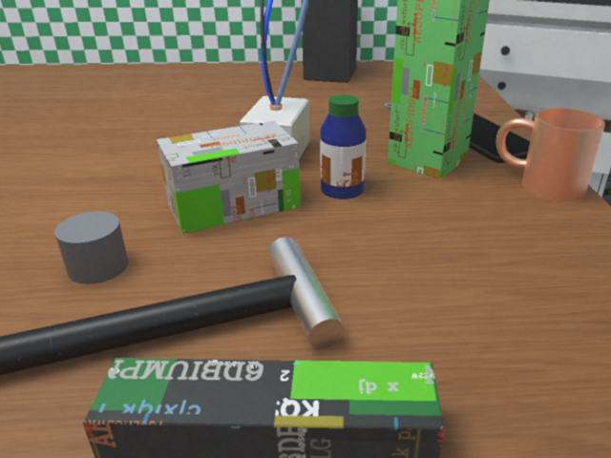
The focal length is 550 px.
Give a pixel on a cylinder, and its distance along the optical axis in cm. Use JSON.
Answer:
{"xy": [92, 247], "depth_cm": 44.5}

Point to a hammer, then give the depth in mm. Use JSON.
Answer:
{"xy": [154, 322], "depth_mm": 389}

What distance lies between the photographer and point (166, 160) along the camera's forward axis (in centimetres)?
50.4

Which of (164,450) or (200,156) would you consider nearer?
(164,450)

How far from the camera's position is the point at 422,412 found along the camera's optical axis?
0.961 feet

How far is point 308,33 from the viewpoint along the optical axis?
885 mm

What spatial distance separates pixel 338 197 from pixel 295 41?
7.03 inches

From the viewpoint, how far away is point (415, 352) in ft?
1.256

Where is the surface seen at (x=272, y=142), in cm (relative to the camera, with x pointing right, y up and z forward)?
(-3.1, 8.2, 52.4)

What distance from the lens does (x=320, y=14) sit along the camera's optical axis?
34.08 inches

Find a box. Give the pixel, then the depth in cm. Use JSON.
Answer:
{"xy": [265, 409], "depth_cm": 29.9}

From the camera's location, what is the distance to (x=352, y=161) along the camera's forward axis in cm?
55.3

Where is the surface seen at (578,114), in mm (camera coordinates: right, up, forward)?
(290, 123, 568)

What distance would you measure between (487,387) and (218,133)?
1.129ft

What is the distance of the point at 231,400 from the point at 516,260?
0.289 meters

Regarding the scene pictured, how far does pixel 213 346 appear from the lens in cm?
39.5

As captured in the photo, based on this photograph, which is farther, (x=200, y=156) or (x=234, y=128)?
(x=234, y=128)

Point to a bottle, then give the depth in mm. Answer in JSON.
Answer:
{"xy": [343, 149], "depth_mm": 544}

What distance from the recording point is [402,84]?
58.9 cm

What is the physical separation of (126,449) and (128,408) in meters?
0.024

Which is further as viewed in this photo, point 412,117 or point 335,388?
point 412,117
